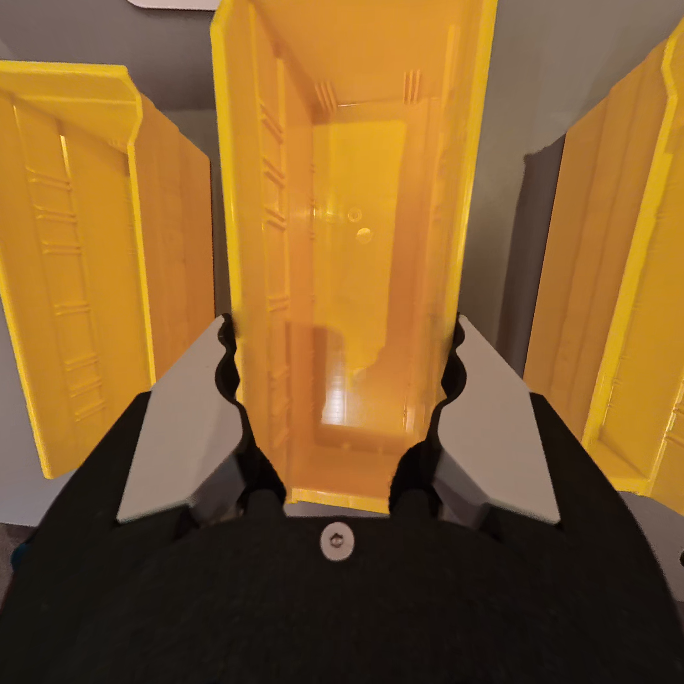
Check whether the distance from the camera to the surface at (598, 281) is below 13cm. Nope
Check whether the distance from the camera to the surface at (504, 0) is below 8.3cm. Nope
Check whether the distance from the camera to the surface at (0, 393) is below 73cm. Yep
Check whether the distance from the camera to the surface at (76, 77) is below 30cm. Yep
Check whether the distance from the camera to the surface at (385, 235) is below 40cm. Yep
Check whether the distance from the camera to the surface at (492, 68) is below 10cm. Nope
